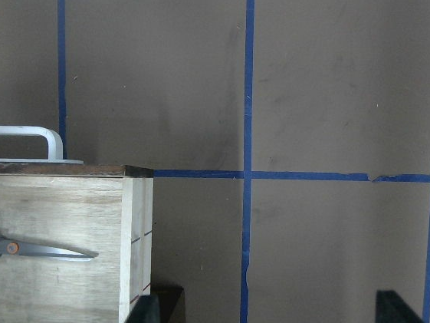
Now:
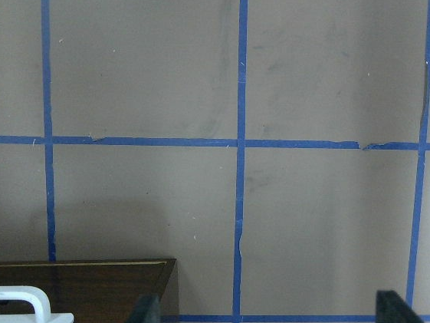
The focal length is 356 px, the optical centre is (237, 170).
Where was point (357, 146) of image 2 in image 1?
[366, 178]
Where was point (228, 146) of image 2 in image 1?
[234, 177]
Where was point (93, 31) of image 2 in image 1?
[105, 68]
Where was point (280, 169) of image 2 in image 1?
[286, 201]
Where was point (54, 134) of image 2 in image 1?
hidden
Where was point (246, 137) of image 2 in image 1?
[252, 169]
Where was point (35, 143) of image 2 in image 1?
hidden
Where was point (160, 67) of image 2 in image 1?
[168, 102]
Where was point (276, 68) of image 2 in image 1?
[282, 101]
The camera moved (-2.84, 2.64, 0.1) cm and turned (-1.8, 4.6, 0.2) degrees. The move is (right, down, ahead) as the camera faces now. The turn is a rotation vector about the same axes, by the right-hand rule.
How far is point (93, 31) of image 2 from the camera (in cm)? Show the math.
Same point in image 1: (105, 68)
Lens distortion: small
Corrected for the turn = (105, 68) rotated by (1.8, -4.6, -0.2) degrees = (70, 53)
Parallax in x = 70 - 93 = -23 px
Pixels from centre = 70 - 237 = -167 px
Depth = (focal length · move right - pixels from centre · move ahead) / parallax = (356 · (-2.84) - (-167) · 0.1) / (-23) = (-1011.04 - (-16.7)) / (-23) = -994.34 / (-23) = 43.2 cm
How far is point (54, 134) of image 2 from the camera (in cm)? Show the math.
Same point in image 1: hidden, so can't triangulate
Depth by eye ≈ 44.5 cm
